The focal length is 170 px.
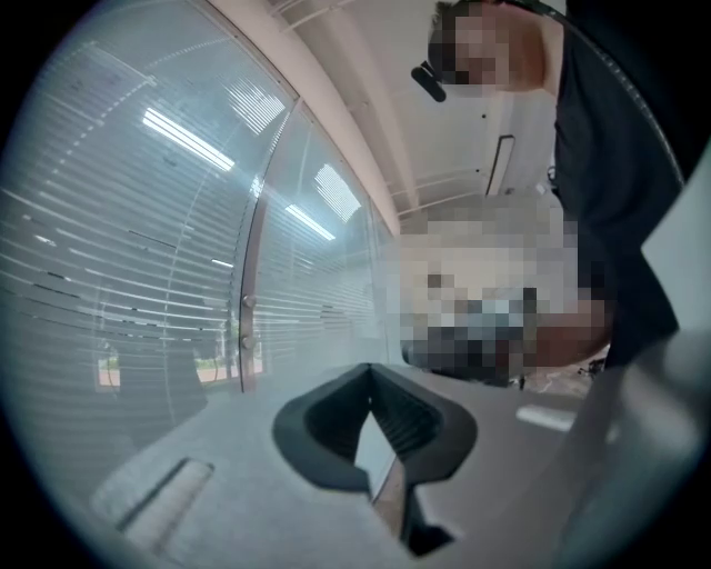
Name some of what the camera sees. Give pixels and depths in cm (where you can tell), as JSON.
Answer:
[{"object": "post", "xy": [246, 300], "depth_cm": 36.3}, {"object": "blinds", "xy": [111, 277]}]

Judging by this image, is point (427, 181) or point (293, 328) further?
point (427, 181)

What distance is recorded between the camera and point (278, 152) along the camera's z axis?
0.523 metres

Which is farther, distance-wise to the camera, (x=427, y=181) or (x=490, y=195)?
(x=427, y=181)

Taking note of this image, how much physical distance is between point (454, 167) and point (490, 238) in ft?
4.962

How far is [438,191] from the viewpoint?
2.767m

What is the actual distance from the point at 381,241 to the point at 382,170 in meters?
1.593

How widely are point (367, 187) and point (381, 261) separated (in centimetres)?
77.4

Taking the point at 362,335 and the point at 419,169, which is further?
the point at 419,169

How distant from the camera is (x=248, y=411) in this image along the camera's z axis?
0.968ft

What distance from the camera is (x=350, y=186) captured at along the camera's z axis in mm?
1191

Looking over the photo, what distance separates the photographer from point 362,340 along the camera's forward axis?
0.931 m

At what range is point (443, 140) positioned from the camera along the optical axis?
1.787 m

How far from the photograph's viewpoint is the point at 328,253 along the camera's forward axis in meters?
0.771

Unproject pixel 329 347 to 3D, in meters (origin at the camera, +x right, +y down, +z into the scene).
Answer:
(-0.123, 0.261, 0.645)

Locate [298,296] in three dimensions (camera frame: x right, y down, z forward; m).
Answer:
(-0.208, 0.045, 0.546)

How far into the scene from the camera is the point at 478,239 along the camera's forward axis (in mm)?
2829

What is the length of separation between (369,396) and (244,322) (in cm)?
37.6
